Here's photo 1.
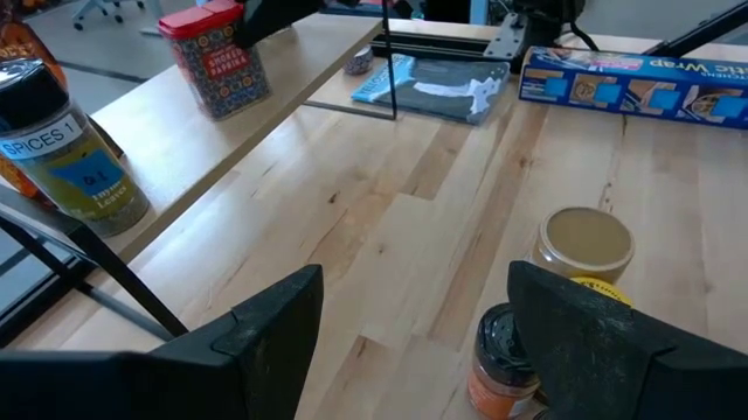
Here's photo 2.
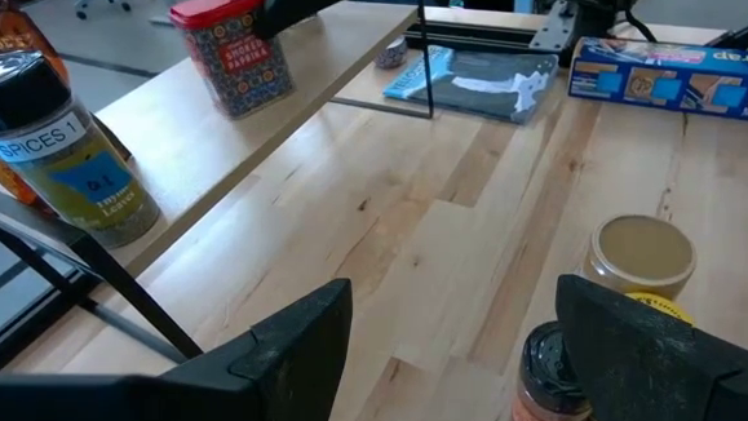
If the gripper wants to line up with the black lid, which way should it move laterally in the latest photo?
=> left
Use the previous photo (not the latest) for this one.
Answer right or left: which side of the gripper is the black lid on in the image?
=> left
